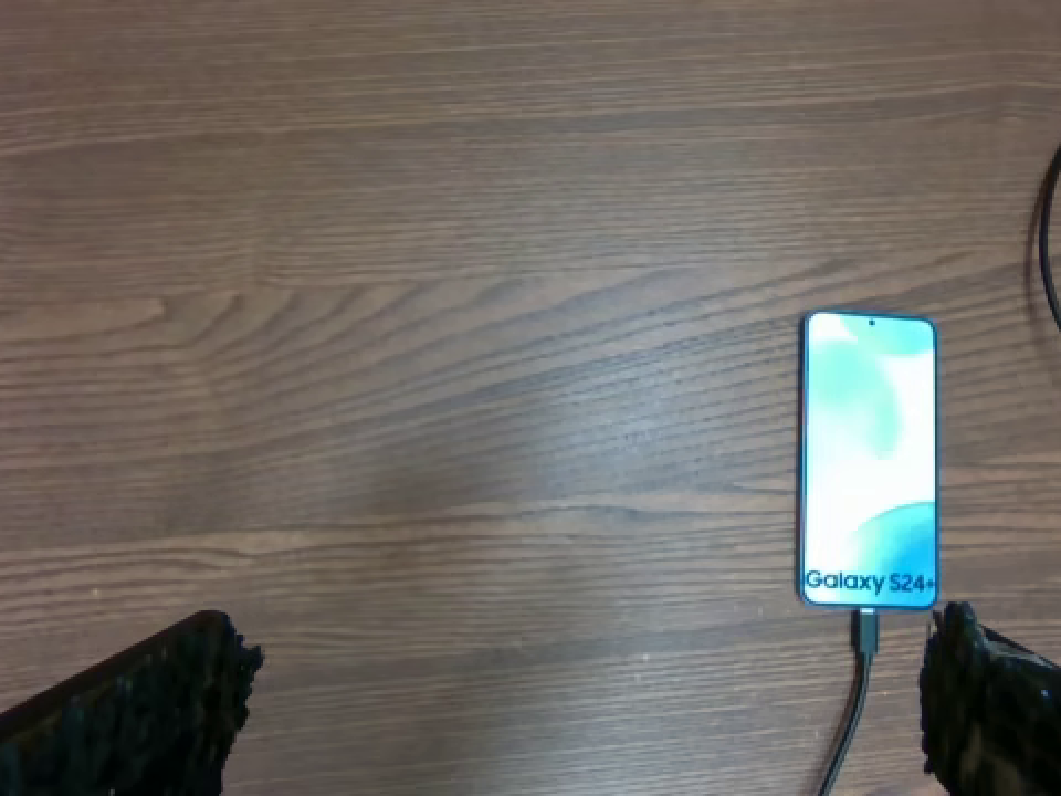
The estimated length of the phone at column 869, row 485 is 0.156 m.
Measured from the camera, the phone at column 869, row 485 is 0.383 m away.
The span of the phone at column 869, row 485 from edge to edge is 0.075 m.
